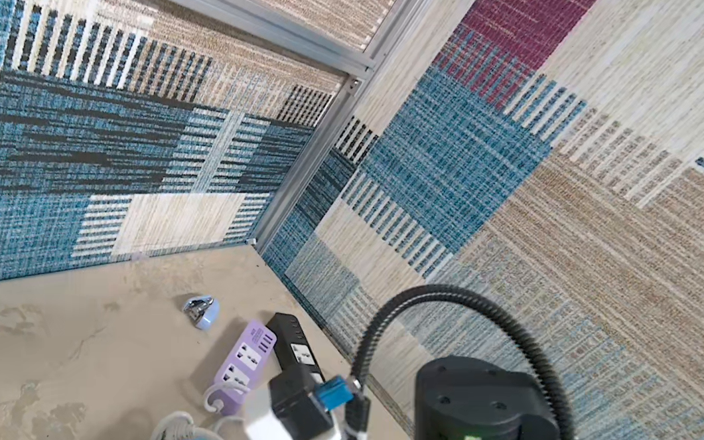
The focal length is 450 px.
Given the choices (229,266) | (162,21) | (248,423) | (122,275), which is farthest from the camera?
(229,266)

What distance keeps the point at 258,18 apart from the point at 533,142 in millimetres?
422

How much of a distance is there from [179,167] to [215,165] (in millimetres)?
73

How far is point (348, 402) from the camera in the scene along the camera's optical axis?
0.257 m

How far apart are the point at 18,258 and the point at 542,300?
71.9 cm

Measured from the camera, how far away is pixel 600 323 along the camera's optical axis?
2.277 feet

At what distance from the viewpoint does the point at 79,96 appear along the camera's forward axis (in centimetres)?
42.0

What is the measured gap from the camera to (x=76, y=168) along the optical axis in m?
0.466

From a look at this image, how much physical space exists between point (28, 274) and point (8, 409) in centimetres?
19.4

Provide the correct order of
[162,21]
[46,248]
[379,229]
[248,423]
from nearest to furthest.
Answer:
[248,423] < [162,21] < [46,248] < [379,229]

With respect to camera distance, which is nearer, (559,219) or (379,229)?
(559,219)

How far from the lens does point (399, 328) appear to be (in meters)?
0.821

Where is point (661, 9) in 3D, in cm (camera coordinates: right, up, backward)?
(34.6, 22.8, -65.8)

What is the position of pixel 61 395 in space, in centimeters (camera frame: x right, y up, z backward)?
(-30.6, -17.4, -40.3)

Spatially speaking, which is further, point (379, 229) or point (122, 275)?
point (379, 229)

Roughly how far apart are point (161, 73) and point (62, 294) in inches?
11.31

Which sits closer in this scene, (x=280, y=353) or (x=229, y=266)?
(x=280, y=353)

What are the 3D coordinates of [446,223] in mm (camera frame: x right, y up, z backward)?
(139, -8, -777)

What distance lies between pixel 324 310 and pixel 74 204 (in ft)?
1.704

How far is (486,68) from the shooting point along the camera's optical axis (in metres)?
0.744

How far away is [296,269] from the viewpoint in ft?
2.976

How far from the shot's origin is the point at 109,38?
0.412 meters

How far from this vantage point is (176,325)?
585 millimetres
